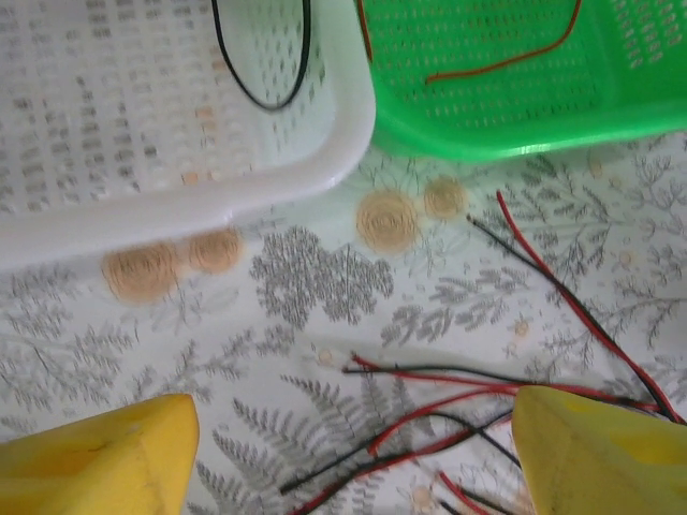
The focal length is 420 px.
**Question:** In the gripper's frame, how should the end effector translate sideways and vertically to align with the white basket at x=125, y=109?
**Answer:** 0.133 metres to the left, then 0.044 metres up

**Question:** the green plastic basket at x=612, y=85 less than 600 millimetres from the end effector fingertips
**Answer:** yes

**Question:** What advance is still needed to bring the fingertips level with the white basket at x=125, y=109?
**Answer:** 0.187 metres

